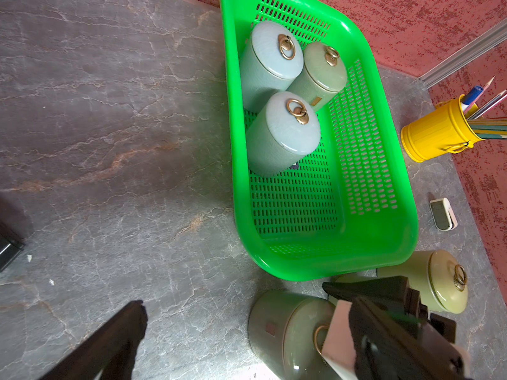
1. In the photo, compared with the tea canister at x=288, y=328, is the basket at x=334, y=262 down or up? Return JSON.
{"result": "up"}
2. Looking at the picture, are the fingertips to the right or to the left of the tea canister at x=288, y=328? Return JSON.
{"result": "left"}
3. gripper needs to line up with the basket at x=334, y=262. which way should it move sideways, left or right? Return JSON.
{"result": "right"}
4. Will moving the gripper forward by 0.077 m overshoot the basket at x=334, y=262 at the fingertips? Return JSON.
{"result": false}
